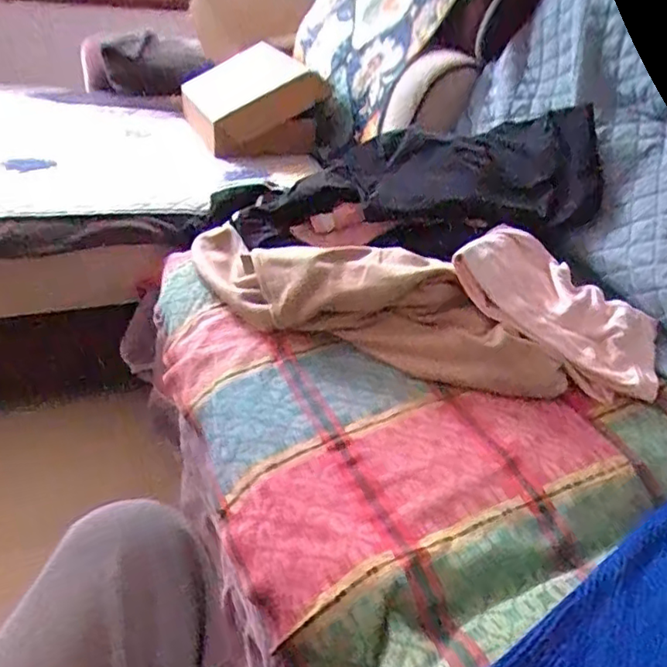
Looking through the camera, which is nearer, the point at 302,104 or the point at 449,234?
the point at 449,234

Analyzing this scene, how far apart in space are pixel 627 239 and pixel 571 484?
1.347 ft

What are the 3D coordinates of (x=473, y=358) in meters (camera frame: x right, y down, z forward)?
(0.177, 0.032, 0.748)

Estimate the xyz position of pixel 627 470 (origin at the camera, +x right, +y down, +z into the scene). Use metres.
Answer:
(0.327, 0.153, 0.662)

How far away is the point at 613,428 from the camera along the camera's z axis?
0.71 metres

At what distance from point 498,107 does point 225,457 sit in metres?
0.81

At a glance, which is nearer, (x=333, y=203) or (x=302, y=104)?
(x=333, y=203)

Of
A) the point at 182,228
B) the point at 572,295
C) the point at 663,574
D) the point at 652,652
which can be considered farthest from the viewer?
the point at 182,228

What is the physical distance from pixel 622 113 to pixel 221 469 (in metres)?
0.81

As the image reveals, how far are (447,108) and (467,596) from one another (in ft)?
3.19

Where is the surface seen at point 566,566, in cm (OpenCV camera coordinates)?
(22.8, 22.7, 58.2)

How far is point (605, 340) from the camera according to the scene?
791 millimetres

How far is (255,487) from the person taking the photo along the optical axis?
2.162ft

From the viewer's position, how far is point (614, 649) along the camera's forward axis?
0.46 meters

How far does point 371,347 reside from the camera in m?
0.80

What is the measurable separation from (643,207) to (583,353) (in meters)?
0.26

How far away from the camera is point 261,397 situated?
0.74 m

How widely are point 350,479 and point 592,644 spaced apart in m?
0.26

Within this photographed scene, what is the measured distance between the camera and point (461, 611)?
1.771ft

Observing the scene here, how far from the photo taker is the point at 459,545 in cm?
57.7

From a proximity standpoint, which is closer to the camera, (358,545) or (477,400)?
(358,545)

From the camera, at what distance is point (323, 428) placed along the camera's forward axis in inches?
27.47

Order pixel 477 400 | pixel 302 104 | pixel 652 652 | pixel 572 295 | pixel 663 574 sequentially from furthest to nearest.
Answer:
pixel 302 104
pixel 572 295
pixel 477 400
pixel 663 574
pixel 652 652
